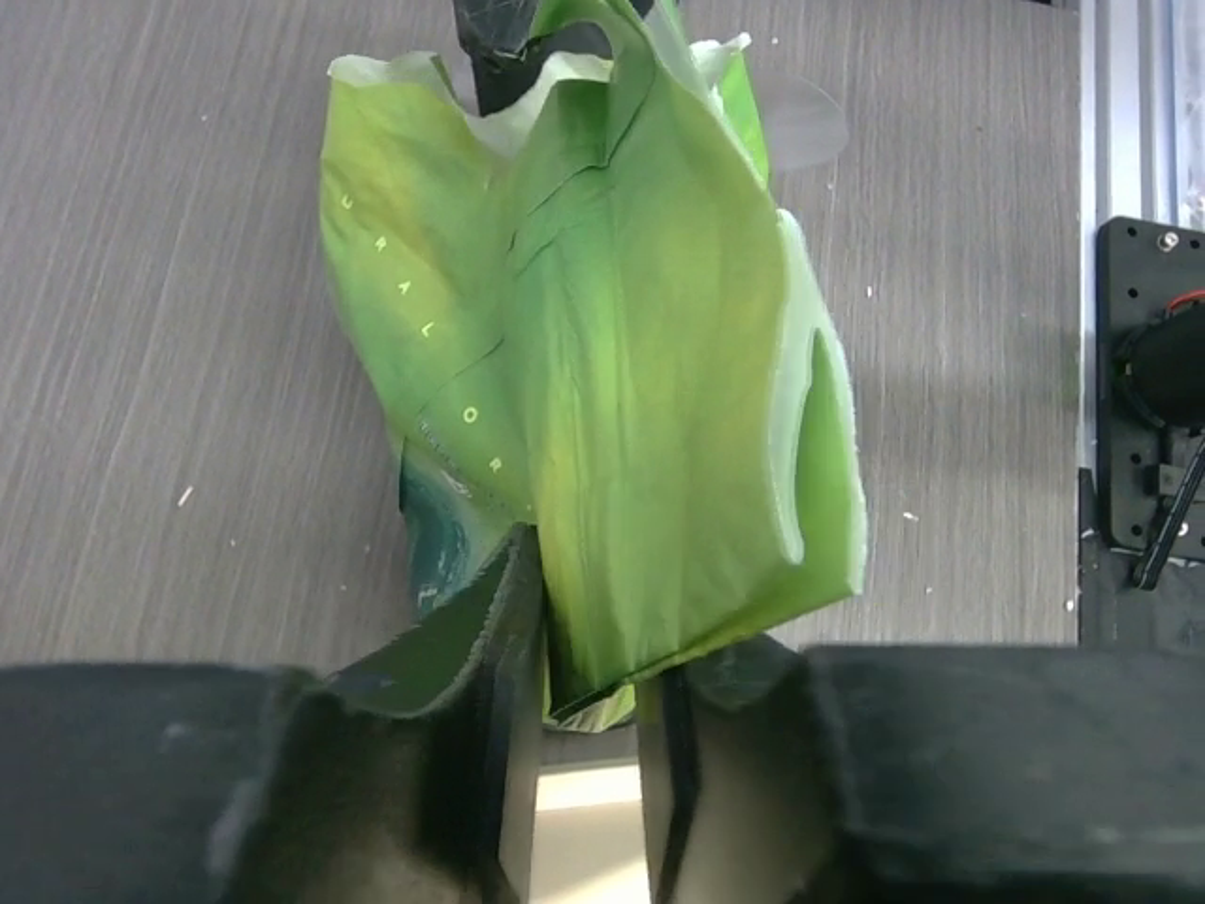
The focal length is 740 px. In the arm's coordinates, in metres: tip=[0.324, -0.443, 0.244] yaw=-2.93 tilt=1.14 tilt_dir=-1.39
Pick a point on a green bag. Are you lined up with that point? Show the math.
Green bag: at (588, 321)
Where the gripper would land, going straight down: (587, 546)
Error right in the picture ≈ -0.002 m
Error up in the picture ≈ 0.027 m
Picture right, in the arm's axes = (cos(yaw), sin(yaw)) = (cos(-2.93), sin(-2.93)) = (-0.978, -0.210)
Picture up, in the arm's axes = (-sin(yaw), cos(yaw)) = (0.210, -0.978)
Move = error right · picture right + error up · picture up = -0.002 · (-0.978, -0.210) + 0.027 · (0.210, -0.978) = (0.008, -0.026) m
Target = tip + move = (0.324, -0.443) + (0.008, -0.026) = (0.332, -0.469) m
Length of the move = √(0.008² + (-0.026)²) = 0.027 m
Lined up (within 0.02 m)? 0.027 ≥ 0.02, so no
